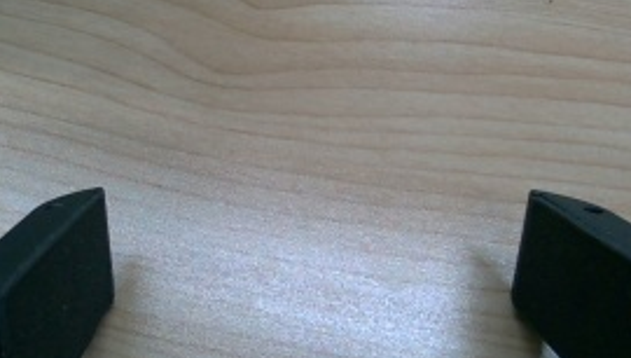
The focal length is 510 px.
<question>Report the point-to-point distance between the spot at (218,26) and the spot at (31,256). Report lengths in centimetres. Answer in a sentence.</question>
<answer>Going straight from the spot at (218,26) to the spot at (31,256) covers 12.2 centimetres.</answer>
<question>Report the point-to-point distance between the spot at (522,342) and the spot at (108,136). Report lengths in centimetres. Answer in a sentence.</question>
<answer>Going straight from the spot at (522,342) to the spot at (108,136) covers 12.7 centimetres.</answer>
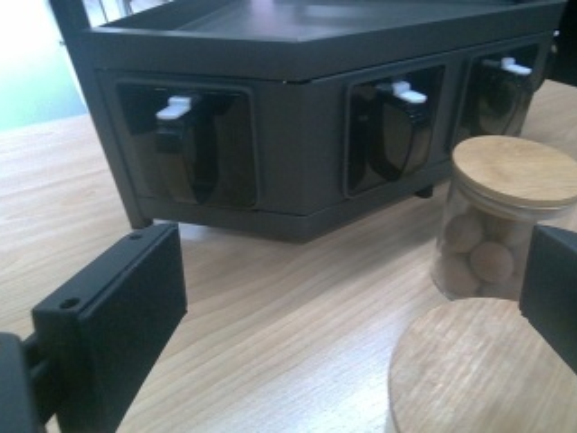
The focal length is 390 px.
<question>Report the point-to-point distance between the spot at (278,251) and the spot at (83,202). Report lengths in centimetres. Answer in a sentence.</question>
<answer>Going straight from the spot at (278,251) to the spot at (83,202) covers 14.1 centimetres.</answer>
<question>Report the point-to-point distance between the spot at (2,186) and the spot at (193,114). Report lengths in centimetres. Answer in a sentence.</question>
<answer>Going straight from the spot at (2,186) to the spot at (193,114) covers 20.9 centimetres.</answer>
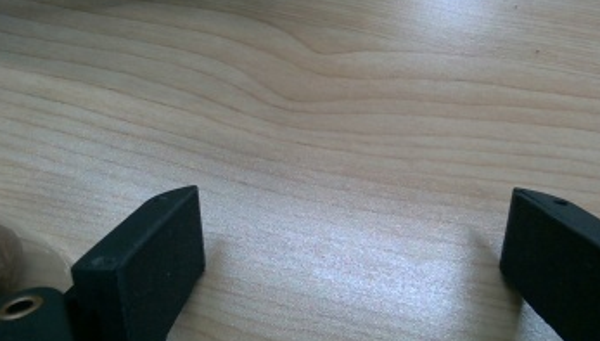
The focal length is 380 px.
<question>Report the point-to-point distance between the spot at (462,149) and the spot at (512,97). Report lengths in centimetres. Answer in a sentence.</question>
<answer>Going straight from the spot at (462,149) to the spot at (512,97) covers 3.6 centimetres.</answer>
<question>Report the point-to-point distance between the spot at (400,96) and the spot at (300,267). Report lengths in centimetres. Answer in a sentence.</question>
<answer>Going straight from the spot at (400,96) to the spot at (300,267) covers 8.5 centimetres.</answer>
